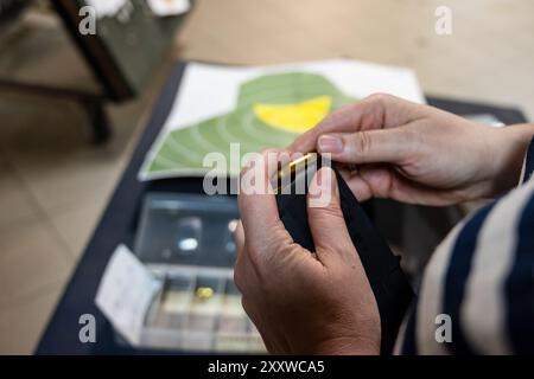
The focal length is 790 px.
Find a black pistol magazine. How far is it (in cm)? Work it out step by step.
Position in the image: (360, 235)
Edge pixels: (288, 166), (405, 313)
Apparent size = √((405 - 288)² + (313 - 166)²) = 188 px
True size ≈ 12.1 cm
Depth = focal length × true size / apparent size = 790 × 12.1 / 188 = 50.8 cm
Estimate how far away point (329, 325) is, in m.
0.456
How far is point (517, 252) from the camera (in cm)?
35.8
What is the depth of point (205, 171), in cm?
75.0
